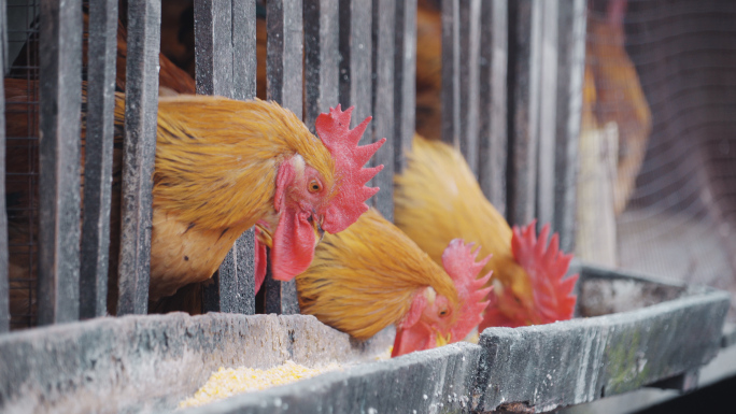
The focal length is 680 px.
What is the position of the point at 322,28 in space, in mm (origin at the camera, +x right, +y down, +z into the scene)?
(-190, -743, 2822)

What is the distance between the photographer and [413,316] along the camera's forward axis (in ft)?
9.23

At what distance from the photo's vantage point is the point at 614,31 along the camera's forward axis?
775 centimetres

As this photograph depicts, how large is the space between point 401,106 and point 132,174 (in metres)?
1.69

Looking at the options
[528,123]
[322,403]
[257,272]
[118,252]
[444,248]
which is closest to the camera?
[322,403]

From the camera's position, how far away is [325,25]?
9.30 ft

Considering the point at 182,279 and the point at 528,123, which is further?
the point at 528,123

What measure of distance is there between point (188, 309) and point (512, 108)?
268 cm

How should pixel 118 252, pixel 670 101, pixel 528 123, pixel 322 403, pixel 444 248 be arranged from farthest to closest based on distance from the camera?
1. pixel 670 101
2. pixel 528 123
3. pixel 444 248
4. pixel 118 252
5. pixel 322 403

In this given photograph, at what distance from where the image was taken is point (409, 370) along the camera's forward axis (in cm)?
185

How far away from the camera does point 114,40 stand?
1840 millimetres

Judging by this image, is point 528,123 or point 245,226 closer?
point 245,226

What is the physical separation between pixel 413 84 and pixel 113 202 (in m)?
1.84

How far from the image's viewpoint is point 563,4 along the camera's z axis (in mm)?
4832

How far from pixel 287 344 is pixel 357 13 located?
153cm

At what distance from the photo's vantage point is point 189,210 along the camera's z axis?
2.08 meters

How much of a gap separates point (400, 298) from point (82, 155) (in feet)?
4.48

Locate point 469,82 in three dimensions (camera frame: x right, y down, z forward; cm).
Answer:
(58, -71, 384)

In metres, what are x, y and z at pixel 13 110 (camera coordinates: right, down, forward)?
(-1.07, -0.29, 2.04)

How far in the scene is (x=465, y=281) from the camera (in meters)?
2.89

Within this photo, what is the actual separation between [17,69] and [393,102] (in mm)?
1690

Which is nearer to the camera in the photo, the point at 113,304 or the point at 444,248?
the point at 113,304

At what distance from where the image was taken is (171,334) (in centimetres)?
173
